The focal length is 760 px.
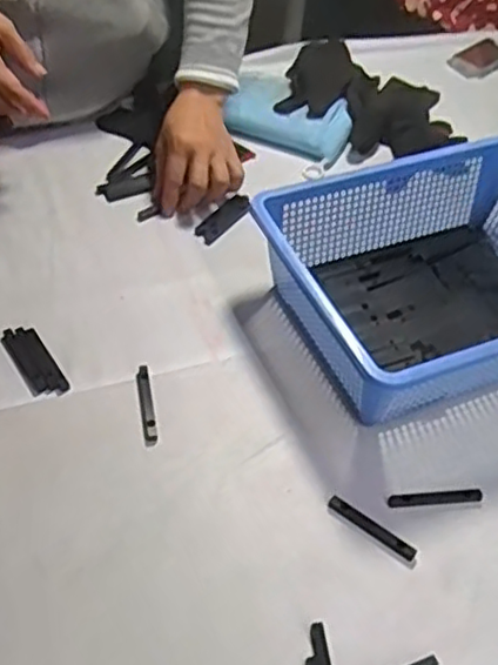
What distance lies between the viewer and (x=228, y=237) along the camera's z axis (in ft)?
2.744

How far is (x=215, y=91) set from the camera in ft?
2.857

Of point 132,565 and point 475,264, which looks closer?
point 132,565

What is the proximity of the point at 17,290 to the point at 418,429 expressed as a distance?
40.1 cm

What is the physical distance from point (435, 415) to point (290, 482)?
0.506 feet

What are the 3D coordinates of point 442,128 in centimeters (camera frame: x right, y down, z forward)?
(25.7, -27.1, 102.7)

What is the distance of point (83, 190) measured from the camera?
864mm

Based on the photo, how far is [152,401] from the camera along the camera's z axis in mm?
669

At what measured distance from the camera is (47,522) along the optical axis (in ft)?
1.938

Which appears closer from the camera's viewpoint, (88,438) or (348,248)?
(88,438)

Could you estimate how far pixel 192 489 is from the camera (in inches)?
24.25

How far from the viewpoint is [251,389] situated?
2.275 feet

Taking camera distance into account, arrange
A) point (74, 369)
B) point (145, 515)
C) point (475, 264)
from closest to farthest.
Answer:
point (145, 515), point (74, 369), point (475, 264)

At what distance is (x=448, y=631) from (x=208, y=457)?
0.737 feet

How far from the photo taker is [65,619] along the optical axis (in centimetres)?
54.3

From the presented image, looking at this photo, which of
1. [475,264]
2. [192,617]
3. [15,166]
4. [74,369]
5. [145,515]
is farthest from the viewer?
[15,166]

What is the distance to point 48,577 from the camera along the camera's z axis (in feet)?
1.849

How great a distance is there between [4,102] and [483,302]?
52.2 cm

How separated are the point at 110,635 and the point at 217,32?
0.650 metres

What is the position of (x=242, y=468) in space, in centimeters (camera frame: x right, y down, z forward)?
(-0.5, 11.2, 63.0)

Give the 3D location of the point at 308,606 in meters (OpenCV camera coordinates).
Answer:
(0.043, 0.197, 0.548)

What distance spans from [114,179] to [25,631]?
52.3 centimetres

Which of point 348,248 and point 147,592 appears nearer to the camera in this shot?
point 147,592
